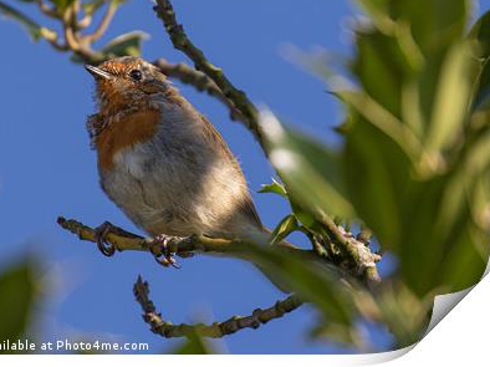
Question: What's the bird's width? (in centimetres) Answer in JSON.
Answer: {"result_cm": 7.2}

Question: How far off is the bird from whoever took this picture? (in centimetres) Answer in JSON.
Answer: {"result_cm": 73.3}

